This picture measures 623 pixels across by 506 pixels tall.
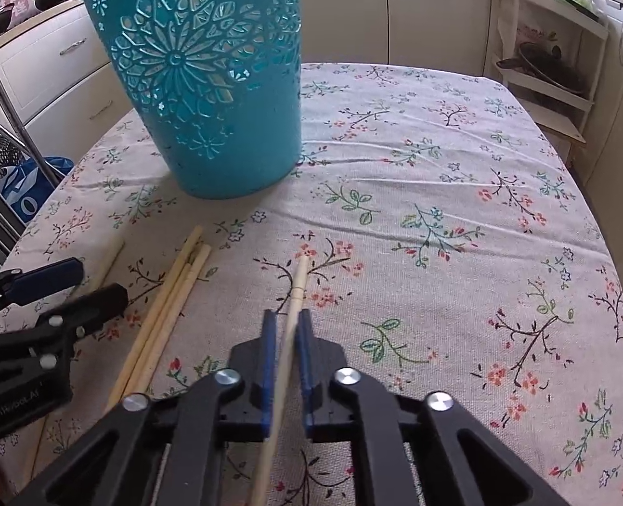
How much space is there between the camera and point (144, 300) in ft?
0.473

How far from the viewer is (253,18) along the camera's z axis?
103mm

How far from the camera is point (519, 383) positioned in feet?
0.330

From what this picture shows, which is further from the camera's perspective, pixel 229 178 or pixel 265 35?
pixel 229 178

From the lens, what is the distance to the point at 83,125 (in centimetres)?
86.6

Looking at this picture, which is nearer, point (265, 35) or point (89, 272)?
point (265, 35)

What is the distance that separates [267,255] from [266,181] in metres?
0.057

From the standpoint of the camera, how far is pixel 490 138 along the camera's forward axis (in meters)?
0.212

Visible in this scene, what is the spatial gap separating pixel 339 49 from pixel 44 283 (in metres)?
1.174

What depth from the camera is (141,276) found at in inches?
6.06

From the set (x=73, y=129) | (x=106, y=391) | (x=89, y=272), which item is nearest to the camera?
(x=106, y=391)

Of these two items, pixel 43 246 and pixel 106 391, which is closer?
pixel 106 391

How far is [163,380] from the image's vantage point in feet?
0.383

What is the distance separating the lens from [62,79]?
0.685m

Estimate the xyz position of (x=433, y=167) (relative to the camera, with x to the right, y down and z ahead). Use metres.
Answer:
(0.088, -0.060, 0.192)

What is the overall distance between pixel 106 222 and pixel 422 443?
233 mm

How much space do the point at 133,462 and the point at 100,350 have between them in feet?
0.365

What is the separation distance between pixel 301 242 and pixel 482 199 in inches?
4.84

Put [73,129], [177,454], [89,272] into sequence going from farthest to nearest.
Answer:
[73,129] > [89,272] > [177,454]

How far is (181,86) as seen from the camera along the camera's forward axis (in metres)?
0.119

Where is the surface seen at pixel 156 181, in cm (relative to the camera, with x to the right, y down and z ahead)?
(-12.3, -5.7, 20.8)

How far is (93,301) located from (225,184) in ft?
0.351

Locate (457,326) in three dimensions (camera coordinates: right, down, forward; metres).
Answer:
(0.068, 0.034, 0.124)
